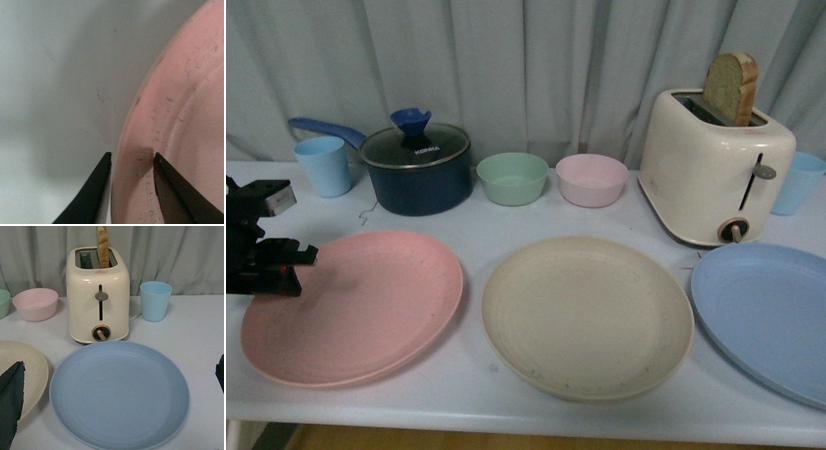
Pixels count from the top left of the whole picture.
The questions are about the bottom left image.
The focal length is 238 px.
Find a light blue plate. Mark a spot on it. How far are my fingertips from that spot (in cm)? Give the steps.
Where the fingertips would meet: pixel (110, 363), depth ≈ 10.0 cm
Light blue plate: pixel (118, 393), depth ≈ 40.1 cm
Forward = object depth − fingertip depth = 40.1 − 10.0 = 30.1 cm
Right of the fingertips ≈ 3.8 cm
Down from the fingertips ≈ 12.0 cm
Distance = √(forward² + right² + down²) = √(30.1² + 3.8² + 12.0²) = 32.6 cm
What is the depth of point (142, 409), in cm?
37.3
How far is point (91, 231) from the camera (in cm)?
59.8
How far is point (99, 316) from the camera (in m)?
0.471
